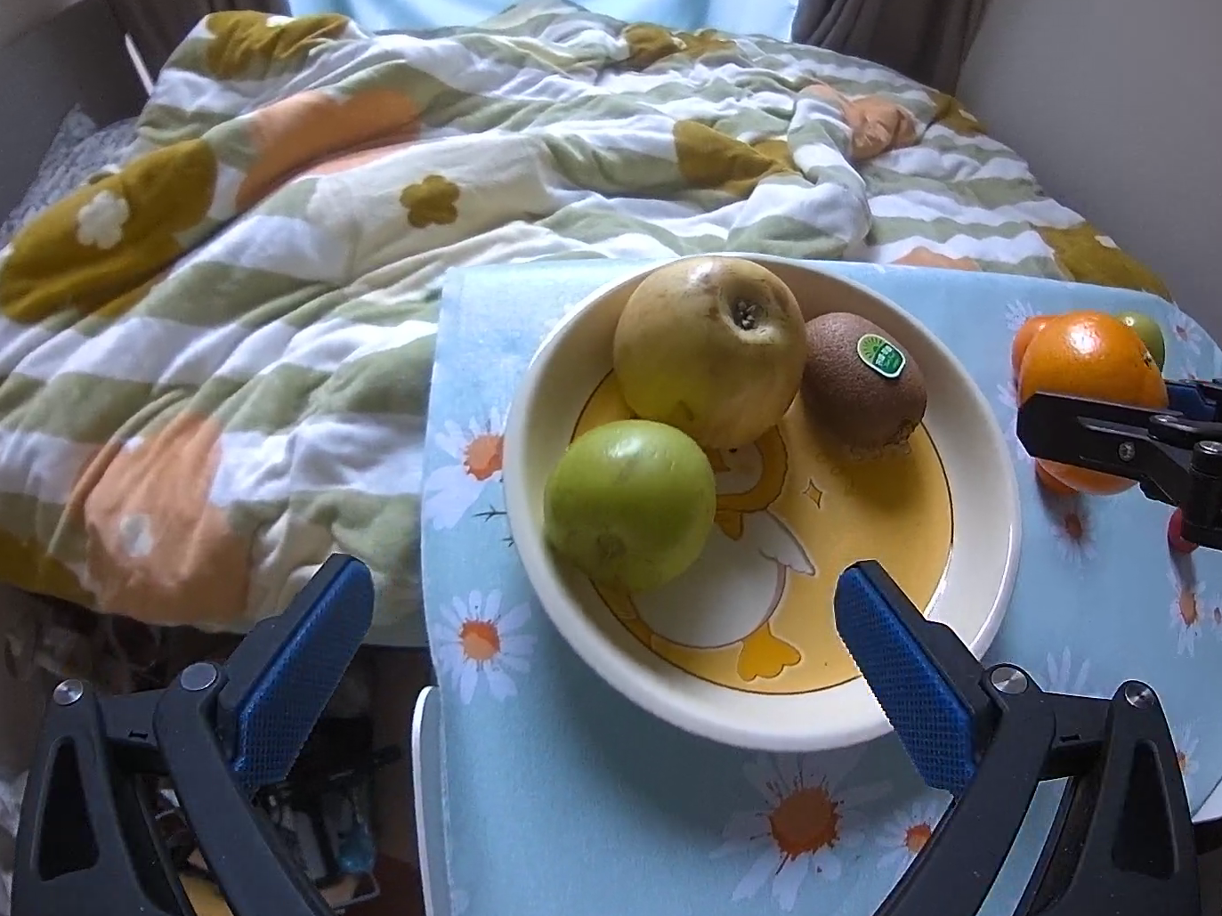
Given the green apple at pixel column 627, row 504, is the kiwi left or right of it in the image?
right
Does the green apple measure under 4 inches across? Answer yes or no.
yes
